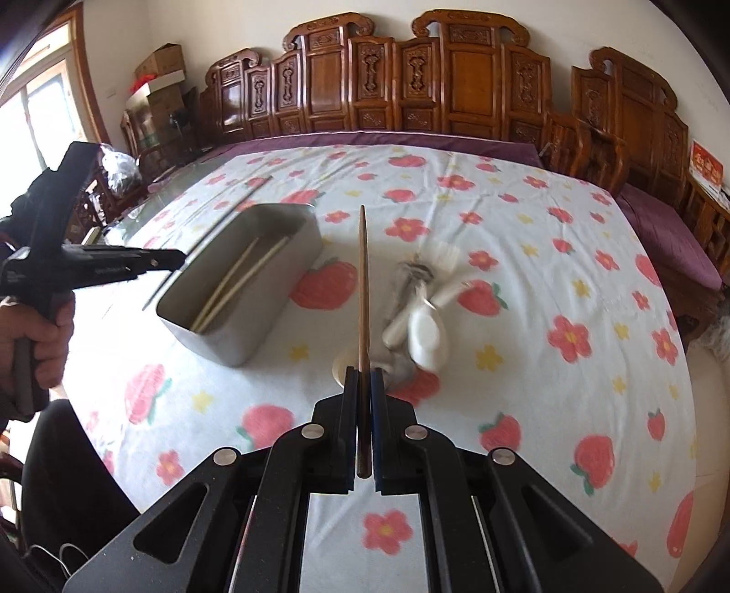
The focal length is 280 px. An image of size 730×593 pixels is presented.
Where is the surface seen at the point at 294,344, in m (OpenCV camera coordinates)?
(-0.065, 0.035, 0.262)

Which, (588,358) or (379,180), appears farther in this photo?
(379,180)

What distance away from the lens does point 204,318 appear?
0.966 ft

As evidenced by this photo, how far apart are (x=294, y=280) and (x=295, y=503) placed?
10.68 inches

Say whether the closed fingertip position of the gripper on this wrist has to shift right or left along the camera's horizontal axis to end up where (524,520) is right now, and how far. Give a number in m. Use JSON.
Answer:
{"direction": "right", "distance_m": 0.034}

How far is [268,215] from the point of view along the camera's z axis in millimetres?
365

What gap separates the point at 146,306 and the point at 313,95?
1356 mm

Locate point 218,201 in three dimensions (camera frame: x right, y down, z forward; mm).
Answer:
(-315, -232, 524)

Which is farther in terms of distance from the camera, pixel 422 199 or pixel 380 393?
pixel 422 199

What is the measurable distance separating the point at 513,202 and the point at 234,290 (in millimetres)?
441

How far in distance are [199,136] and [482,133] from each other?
181.4cm

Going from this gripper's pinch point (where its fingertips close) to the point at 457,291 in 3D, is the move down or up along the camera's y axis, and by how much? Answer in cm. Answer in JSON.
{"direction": "up", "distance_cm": 5.3}

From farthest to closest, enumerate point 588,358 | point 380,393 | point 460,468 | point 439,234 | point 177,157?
point 177,157 > point 439,234 > point 588,358 > point 380,393 > point 460,468

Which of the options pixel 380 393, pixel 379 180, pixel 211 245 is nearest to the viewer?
pixel 380 393

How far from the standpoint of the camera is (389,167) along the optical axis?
20.23 inches

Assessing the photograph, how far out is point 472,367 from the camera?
0.225m

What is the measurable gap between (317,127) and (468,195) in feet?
3.899

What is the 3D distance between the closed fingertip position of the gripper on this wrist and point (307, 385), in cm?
11.8

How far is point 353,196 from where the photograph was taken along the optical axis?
1.443 feet

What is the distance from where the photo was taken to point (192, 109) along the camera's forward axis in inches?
53.61

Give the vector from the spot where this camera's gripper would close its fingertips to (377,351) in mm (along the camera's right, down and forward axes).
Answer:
(10, 0, 106)

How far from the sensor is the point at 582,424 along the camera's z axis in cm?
17.0

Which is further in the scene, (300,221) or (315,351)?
(300,221)

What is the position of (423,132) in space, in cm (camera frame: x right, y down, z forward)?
(27.2, -79.0, 107.1)

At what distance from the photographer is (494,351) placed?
232 mm

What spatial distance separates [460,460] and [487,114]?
129.9 cm

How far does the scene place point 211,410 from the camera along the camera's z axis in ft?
0.725
